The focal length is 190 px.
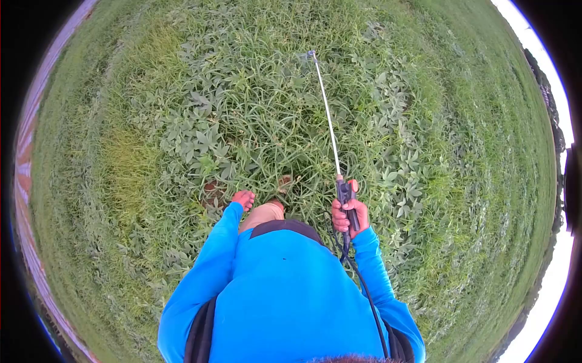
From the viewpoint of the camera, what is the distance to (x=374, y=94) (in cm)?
102.3

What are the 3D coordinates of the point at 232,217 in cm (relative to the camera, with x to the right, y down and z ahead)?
(-20.6, 9.2, 57.9)

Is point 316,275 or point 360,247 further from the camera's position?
point 360,247

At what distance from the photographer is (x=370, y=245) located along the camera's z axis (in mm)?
449

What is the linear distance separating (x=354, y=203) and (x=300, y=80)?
0.905 metres

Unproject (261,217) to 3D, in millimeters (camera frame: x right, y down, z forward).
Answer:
(-121, 100, 651)

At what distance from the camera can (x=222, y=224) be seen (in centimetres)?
53.6

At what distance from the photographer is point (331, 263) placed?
372 millimetres

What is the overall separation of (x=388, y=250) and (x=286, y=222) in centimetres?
90.5

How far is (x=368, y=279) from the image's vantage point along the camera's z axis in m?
0.415

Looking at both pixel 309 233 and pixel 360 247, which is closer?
pixel 360 247

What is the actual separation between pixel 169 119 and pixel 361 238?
1221mm

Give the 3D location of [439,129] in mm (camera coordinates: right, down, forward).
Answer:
(1191, -498, 1129)

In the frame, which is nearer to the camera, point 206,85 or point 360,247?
point 360,247

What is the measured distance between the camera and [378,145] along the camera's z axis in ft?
3.435

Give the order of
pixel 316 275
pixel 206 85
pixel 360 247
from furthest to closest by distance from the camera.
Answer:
pixel 206 85 > pixel 360 247 > pixel 316 275

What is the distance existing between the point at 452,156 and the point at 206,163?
206.9 cm

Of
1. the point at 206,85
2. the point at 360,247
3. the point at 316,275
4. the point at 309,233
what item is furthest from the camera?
the point at 206,85

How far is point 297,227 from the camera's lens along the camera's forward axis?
564 mm

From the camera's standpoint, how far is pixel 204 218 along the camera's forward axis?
92.1cm

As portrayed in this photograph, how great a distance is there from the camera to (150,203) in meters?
0.964

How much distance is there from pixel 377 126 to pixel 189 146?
1174 millimetres

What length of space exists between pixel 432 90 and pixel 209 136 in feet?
5.711
